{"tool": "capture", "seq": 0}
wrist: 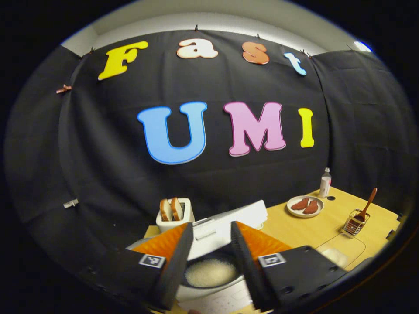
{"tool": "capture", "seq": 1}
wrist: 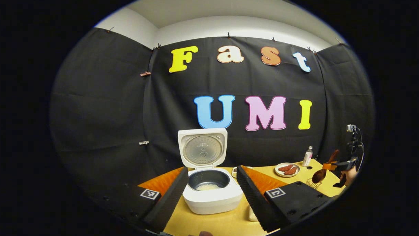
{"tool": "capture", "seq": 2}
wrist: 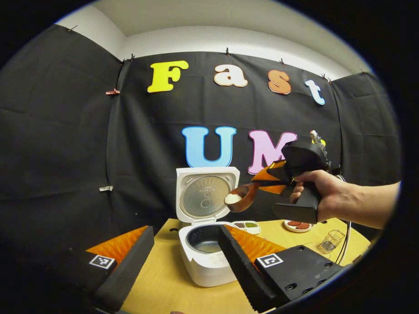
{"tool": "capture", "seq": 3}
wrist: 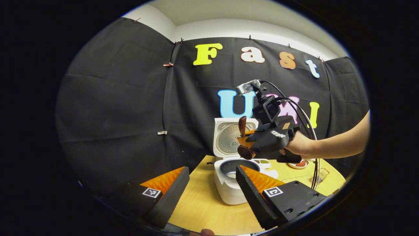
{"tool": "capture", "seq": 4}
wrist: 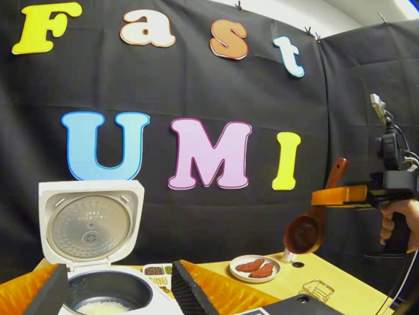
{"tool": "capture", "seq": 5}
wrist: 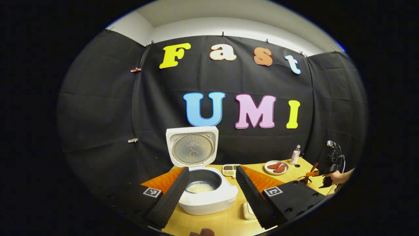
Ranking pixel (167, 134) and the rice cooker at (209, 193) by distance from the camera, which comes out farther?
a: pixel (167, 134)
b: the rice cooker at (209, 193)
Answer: a
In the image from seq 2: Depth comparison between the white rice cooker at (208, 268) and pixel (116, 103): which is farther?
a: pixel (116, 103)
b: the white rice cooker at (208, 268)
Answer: a
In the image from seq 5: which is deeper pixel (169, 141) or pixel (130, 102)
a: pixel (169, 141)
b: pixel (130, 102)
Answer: b
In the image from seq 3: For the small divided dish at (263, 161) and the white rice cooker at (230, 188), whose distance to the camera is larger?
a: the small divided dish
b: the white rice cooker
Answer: a
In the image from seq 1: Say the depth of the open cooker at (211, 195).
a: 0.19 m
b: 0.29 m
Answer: b
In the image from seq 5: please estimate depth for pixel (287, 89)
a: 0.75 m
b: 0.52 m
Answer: a
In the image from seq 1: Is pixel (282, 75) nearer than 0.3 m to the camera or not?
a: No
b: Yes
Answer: a
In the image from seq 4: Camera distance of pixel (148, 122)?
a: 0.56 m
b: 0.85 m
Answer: b
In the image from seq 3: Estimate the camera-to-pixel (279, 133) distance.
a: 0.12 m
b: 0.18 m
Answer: b
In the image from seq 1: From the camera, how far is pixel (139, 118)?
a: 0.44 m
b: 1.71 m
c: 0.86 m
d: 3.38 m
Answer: c
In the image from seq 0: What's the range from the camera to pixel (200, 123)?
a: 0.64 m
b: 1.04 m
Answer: a
